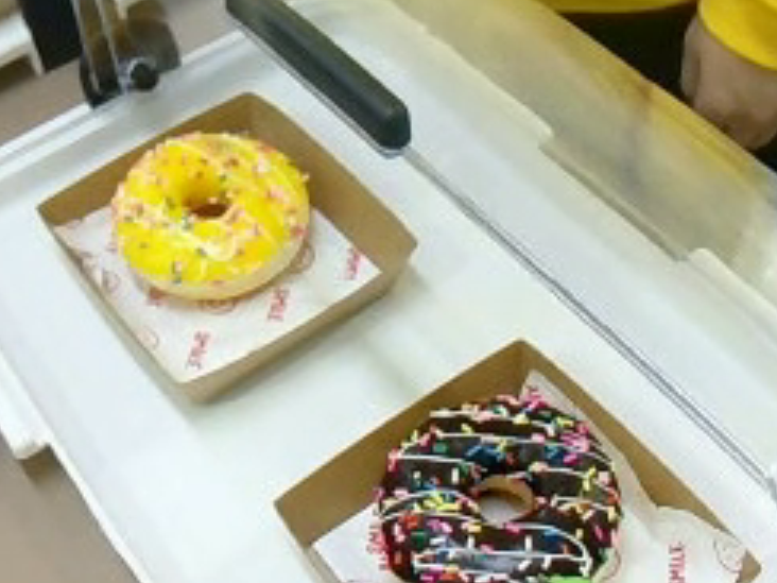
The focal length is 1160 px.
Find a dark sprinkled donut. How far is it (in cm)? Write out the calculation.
Pixel: (520, 447)
Endpoints: (383, 536), (615, 478)
Span in pixels = sqrt((615 - 383)^2 + (536 - 478)^2) = 239 px
True span: about 9.6 cm
Depth = focal length * true span / span in pixels = 1160 * 9.6 / 239 = 46.6 cm
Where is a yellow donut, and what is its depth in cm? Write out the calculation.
Pixel: (208, 208)
Endpoints: (116, 216), (307, 216)
Span in pixels = 307 - 116 = 191 px
True span: about 9.3 cm
Depth = focal length * true span / span in pixels = 1160 * 9.3 / 191 = 56.5 cm
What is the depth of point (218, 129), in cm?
64.1
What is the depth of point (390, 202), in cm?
59.7
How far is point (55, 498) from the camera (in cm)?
52.5
